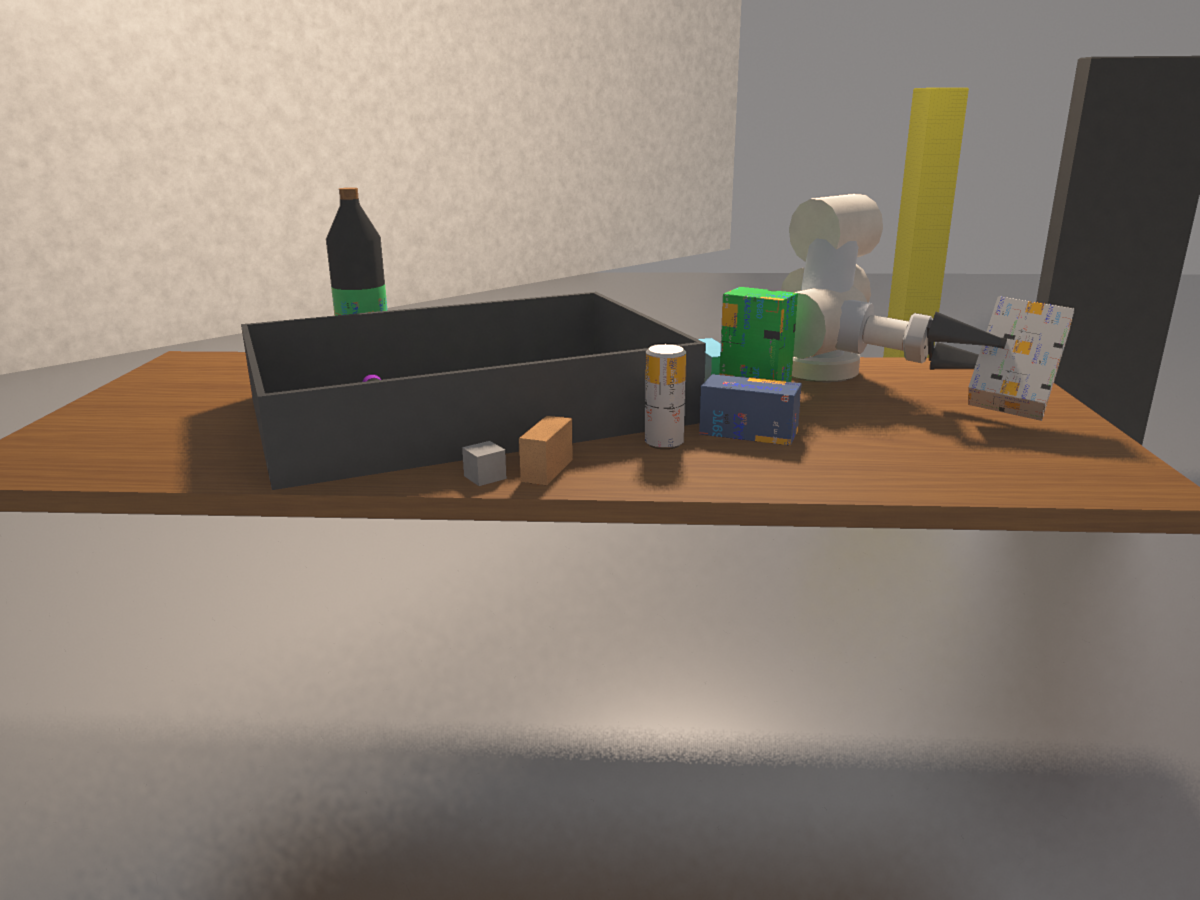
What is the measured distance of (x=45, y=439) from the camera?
1268 mm

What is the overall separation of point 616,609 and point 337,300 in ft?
3.026

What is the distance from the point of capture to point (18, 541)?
91.56 inches

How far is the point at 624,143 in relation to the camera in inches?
226.59

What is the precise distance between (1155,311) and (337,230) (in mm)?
2139

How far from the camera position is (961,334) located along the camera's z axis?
1270mm

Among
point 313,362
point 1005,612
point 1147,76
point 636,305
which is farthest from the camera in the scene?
point 636,305

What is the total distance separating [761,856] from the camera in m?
1.346

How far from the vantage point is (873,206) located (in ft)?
4.754

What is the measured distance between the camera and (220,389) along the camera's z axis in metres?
1.483

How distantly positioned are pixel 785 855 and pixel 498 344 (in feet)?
3.082

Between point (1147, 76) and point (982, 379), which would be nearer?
point (982, 379)

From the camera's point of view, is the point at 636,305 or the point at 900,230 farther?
the point at 636,305

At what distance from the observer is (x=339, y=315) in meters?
1.449

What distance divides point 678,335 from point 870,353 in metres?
2.872

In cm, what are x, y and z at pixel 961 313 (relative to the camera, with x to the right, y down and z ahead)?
(188.9, -71.3, 469.6)

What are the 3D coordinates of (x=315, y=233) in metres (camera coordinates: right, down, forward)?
(-1.430, -1.088, 4.516)

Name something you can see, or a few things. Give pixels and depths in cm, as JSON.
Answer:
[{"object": "box", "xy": [1021, 358], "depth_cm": 124.7}, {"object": "can", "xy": [665, 396], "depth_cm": 118.6}]
